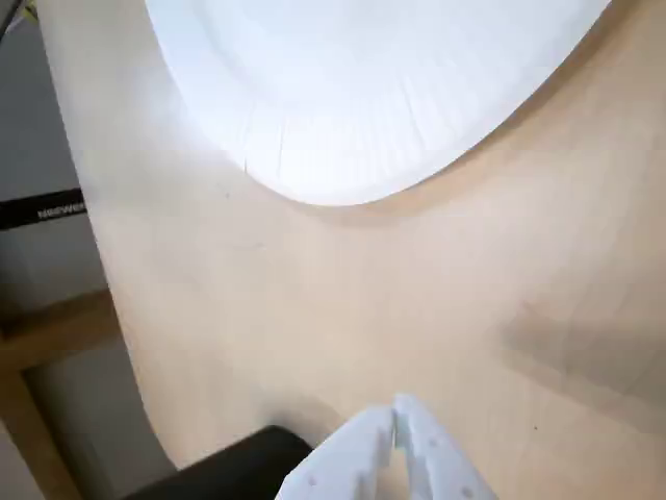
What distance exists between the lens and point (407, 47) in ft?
0.285

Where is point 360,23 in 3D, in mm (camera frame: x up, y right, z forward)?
(64, 15, 93)

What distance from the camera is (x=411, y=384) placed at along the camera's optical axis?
0.383 ft

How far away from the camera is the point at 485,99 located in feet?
0.256

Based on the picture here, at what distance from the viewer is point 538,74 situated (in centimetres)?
7.1

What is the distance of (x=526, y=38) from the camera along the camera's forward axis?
71mm

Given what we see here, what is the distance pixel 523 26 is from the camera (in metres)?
0.071

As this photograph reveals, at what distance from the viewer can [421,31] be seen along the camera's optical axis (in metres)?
0.084

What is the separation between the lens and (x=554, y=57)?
0.068 m

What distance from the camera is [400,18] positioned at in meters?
0.086
